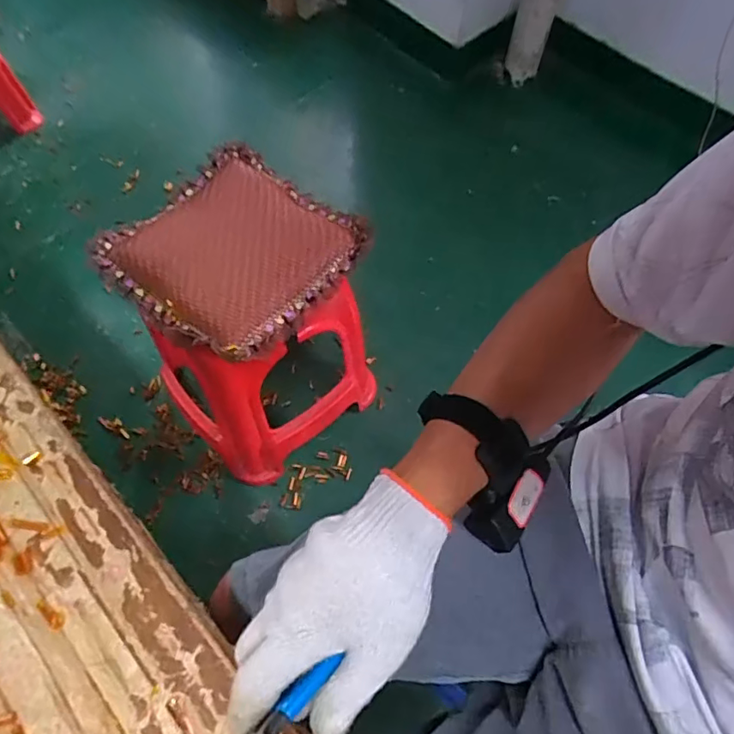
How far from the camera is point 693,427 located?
382mm

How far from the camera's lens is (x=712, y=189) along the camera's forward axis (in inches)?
11.03

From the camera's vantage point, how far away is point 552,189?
190.5 cm

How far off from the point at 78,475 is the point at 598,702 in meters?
0.401

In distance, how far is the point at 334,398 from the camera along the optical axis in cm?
115.6

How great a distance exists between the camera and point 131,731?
332mm

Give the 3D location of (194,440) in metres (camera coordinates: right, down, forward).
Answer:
(-0.394, 0.167, 1.221)

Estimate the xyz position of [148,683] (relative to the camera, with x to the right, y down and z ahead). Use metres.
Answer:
(-0.140, 0.203, 0.342)

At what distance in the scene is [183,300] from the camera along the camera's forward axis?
79.0 centimetres

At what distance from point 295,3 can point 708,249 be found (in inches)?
88.14

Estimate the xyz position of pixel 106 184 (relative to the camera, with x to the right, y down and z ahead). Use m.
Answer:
(-0.786, -0.550, 1.616)

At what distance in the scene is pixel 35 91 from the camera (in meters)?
1.720

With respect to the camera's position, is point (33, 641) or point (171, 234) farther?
point (171, 234)

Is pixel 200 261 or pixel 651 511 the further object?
pixel 200 261

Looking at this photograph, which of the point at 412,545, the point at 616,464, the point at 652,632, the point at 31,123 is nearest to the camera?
the point at 412,545

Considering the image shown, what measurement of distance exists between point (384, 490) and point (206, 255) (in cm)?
63.1

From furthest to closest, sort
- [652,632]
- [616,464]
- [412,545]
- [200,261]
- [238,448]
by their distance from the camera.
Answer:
[238,448]
[200,261]
[616,464]
[652,632]
[412,545]

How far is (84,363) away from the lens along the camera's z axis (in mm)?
1298

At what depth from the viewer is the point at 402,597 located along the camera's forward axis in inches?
11.40

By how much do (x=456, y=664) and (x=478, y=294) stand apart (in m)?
1.495

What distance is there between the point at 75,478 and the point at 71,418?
0.942 meters

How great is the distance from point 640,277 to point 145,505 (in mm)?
1094

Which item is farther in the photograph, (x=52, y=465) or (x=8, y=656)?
(x=52, y=465)
